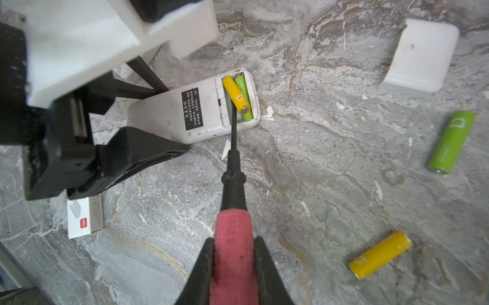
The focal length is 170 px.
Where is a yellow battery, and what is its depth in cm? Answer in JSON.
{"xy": [396, 244], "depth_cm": 11.5}
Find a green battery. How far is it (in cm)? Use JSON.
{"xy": [240, 80], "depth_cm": 15.6}
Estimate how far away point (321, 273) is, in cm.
13.0
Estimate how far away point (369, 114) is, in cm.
14.0
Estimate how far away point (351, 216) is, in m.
0.132
